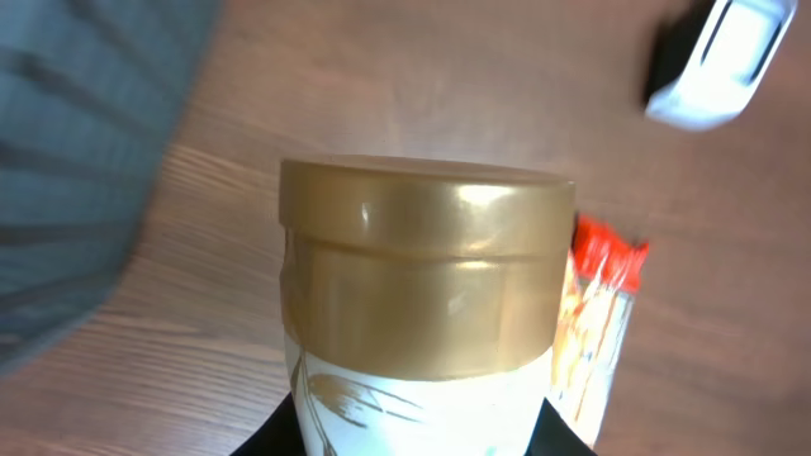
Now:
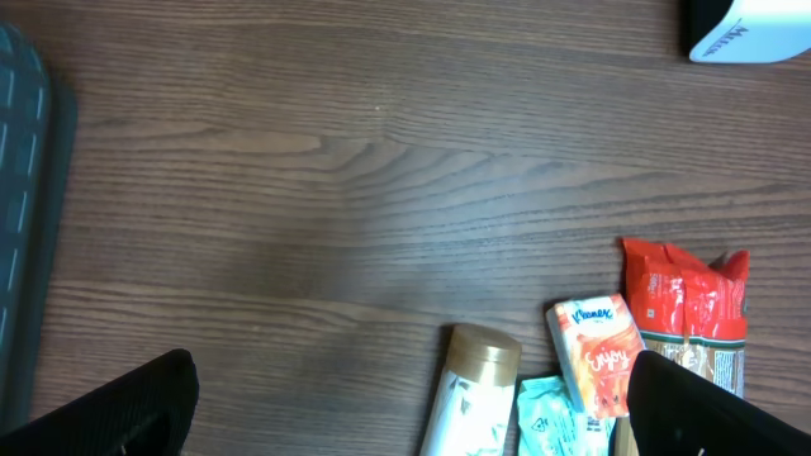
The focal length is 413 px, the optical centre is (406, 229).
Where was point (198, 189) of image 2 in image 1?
[298, 102]
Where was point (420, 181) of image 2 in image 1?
[457, 141]
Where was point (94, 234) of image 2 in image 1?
[210, 114]
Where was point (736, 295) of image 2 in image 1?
[637, 264]
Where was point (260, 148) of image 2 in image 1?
[351, 85]
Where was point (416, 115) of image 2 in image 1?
[465, 94]
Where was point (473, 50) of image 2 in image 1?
[513, 60]
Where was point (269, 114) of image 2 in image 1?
[363, 62]
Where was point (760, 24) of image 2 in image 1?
[691, 99]
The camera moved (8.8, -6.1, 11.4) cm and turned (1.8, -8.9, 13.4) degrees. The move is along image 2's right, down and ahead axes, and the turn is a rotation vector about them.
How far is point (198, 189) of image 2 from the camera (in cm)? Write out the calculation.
Same point in image 1: (298, 102)
Lens distortion: small
With the camera's turn undone = (298, 102) rotated by (-1.8, 8.9, -13.4) degrees = (341, 140)
Shift in x = 341 − 198 = 143 px
Pixels from centre = 341 − 406 = -65 px
Depth = (focal length × move right − pixels from centre × move ahead) ÷ shift = (413 × 8.8 − (-65) × 11.4) ÷ 143 = (3634.4 − (-741)) ÷ 143 = 4375.4 ÷ 143 = 30.6 cm
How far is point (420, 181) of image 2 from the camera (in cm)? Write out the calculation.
Same point in image 1: (457, 141)
Lens distortion: small
With the camera's turn undone = (457, 141) rotated by (-1.8, 8.9, -13.4) degrees = (502, 135)
Shift in x = 502 − 420 = 82 px
Pixels from centre = 502 − 406 = 96 px
Depth = (focal length × move right − pixels from centre × move ahead) ÷ shift = (413 × 8.8 − 96 × 11.4) ÷ 82 = (3634.4 − 1094.4) ÷ 82 = 2540 ÷ 82 = 31.0 cm
